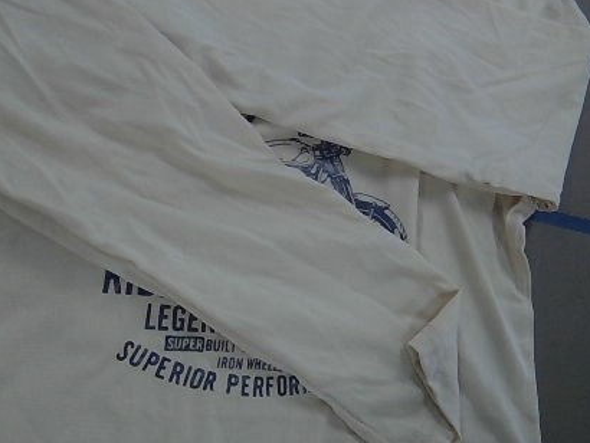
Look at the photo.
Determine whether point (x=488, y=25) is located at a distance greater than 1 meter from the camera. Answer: Nope
